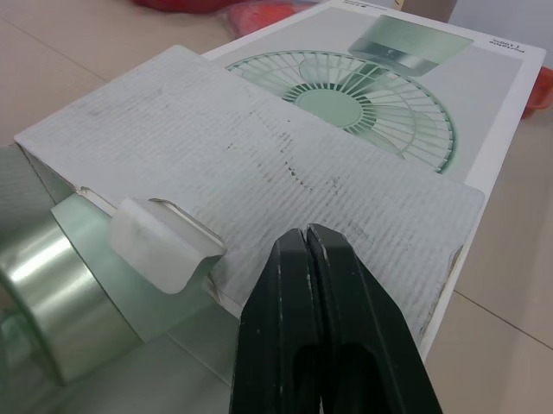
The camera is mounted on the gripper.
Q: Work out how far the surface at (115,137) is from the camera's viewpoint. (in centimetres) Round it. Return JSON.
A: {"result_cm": 13}
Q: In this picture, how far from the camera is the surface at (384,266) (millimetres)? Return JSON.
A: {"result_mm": 102}
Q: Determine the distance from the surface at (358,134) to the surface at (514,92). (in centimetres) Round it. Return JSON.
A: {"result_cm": 10}
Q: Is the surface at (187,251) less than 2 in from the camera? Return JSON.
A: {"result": false}
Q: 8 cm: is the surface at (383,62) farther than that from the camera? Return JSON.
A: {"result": true}
